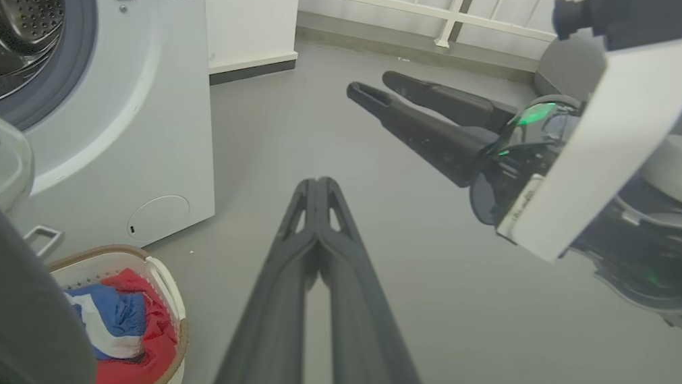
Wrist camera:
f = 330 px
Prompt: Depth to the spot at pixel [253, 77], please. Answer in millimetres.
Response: roughly 1266mm

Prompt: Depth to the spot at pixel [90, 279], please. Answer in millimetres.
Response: roughly 490mm

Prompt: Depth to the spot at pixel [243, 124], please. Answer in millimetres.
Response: roughly 1027mm

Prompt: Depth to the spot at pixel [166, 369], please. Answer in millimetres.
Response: roughly 419mm

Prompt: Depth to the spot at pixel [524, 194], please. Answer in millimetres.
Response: roughly 134mm

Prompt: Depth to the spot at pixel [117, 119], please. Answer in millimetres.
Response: roughly 452mm

